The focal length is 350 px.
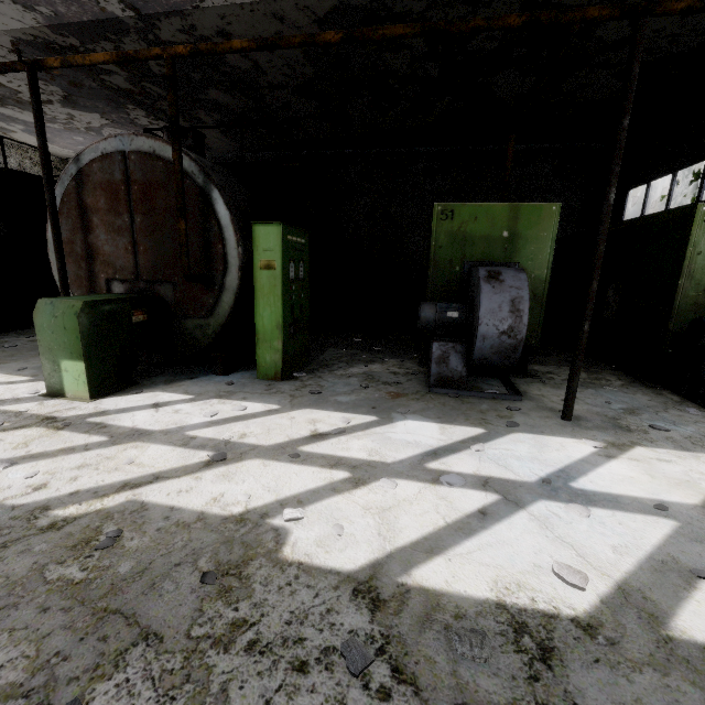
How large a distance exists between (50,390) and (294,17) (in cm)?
848

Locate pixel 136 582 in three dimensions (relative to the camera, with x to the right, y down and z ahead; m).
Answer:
(-1.28, 1.35, 2.08)

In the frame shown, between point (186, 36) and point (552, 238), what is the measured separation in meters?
9.25

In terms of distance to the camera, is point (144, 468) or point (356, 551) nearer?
point (356, 551)

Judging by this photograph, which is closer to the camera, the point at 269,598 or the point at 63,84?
the point at 269,598

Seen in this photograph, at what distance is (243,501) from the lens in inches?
111

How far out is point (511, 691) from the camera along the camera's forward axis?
1.60 m

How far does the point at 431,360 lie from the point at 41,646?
4.99m

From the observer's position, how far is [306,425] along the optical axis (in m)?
4.20

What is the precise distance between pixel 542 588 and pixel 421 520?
84 cm

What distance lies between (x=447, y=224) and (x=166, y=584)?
20.0 ft

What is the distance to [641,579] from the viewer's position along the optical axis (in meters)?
2.21

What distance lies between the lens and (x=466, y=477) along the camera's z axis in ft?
10.7

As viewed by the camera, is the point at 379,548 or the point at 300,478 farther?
the point at 300,478

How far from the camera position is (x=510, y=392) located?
18.4 feet

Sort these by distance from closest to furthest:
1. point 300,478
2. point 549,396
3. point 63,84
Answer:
1. point 300,478
2. point 549,396
3. point 63,84

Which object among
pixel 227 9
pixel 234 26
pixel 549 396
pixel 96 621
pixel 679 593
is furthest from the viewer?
pixel 234 26

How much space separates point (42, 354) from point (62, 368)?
13.3 inches

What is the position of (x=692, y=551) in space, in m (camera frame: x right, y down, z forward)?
(2.38, 1.39, 2.46)

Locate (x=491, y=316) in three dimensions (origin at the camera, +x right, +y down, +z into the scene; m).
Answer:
(1.95, -0.50, 4.93)

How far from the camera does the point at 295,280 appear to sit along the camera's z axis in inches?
235

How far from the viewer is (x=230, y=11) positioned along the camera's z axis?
23.9 ft

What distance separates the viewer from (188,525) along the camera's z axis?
8.32 feet
